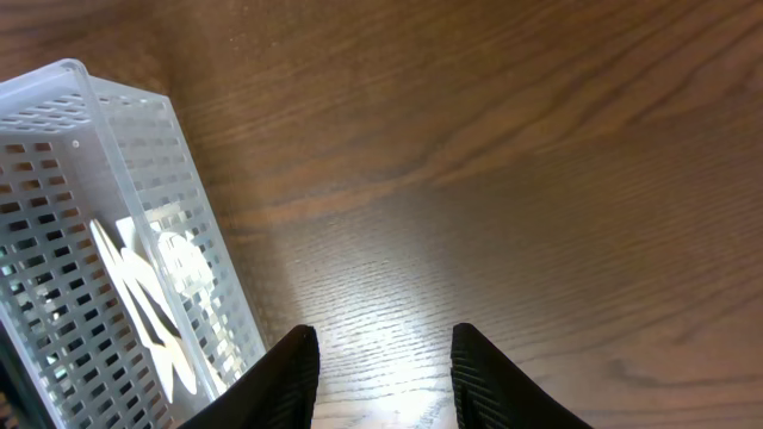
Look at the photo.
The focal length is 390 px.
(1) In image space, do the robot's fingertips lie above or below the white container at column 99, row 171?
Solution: below
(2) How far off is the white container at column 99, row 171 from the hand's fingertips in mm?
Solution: about 322 mm
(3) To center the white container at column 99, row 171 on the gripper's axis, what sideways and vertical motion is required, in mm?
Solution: left: 229 mm / down: 28 mm
